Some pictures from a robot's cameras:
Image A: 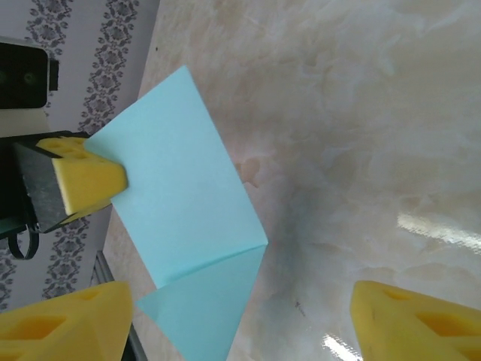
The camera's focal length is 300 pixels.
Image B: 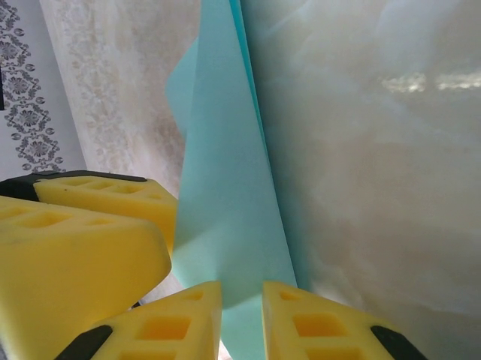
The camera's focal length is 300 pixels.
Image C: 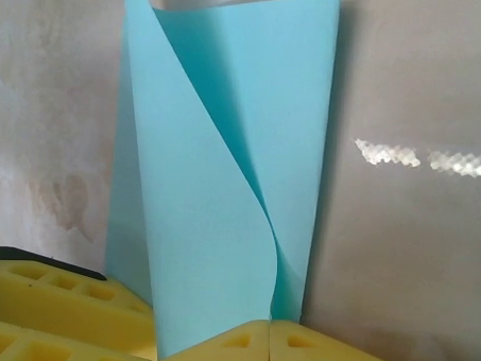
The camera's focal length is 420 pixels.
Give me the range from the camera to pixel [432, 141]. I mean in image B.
~5.8 cm.

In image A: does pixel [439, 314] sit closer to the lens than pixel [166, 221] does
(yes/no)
Yes.

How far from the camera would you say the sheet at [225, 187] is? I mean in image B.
~9.1 cm.

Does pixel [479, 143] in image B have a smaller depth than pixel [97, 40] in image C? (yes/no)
Yes.

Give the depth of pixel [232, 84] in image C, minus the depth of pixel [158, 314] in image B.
2.9 cm.

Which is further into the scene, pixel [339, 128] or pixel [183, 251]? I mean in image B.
Pixel [183, 251].

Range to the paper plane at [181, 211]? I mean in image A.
~16.8 cm.

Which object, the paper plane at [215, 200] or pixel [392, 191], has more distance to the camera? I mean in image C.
The paper plane at [215, 200].

